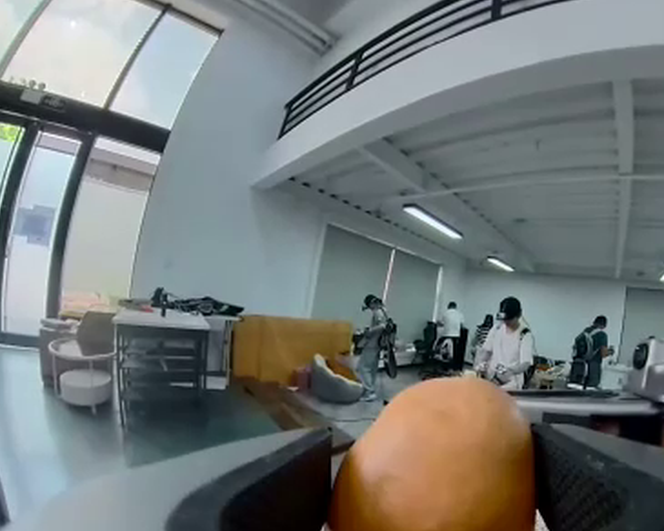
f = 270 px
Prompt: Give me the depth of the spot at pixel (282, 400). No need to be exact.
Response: Its depth is about 2.9 meters.

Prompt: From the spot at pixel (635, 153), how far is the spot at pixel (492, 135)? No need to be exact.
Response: It's about 1.1 meters.

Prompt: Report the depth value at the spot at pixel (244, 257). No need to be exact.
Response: 3.7 meters from the camera.

